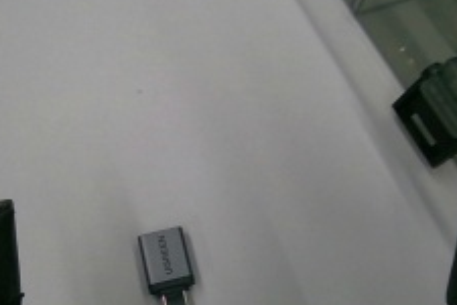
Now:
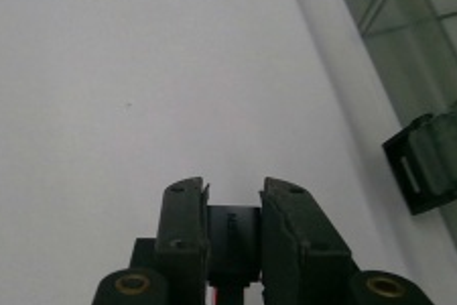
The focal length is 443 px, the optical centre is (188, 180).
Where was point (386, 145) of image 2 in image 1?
[397, 104]
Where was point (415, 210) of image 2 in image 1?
[434, 161]
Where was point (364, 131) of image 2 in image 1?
[370, 97]
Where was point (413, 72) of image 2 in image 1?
[414, 31]
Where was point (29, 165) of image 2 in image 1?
[42, 155]
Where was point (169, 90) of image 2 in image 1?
[177, 75]
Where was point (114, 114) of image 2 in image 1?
[125, 101]
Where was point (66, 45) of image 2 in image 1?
[70, 41]
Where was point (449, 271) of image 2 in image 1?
out of view
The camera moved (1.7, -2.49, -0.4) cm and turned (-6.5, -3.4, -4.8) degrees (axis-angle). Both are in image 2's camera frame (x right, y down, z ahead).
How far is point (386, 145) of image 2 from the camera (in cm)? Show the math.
Same point in image 1: (397, 104)
Lens distortion: small
Corrected for the turn = (397, 104) rotated by (6.5, 3.4, 4.8) degrees = (444, 68)
Parallax in y = 68 - 145 = -77 px
Pixels from centre = 68 - 180 = -112 px
Depth = (focal length × move down - pixels from centre × move ahead) / parallax = (443 × (-2.49) - (-112) × (-0.4)) / (-77) = (-1103.07 - 44.8) / (-77) = -1147.87 / (-77) = 14.9 cm
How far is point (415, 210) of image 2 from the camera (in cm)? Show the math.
Same point in image 1: (434, 161)
Lens distortion: small
Corrected for the turn = (434, 161) rotated by (6.5, 3.4, 4.8) degrees = (475, 131)
Parallax in y = 131 - 210 = -79 px
Pixels from centre = 131 - 180 = -49 px
Depth = (focal length × move down - pixels from centre × move ahead) / parallax = (443 × (-2.49) - (-49) × (-0.4)) / (-79) = (-1103.07 - 19.6) / (-79) = -1122.67 / (-79) = 14.2 cm
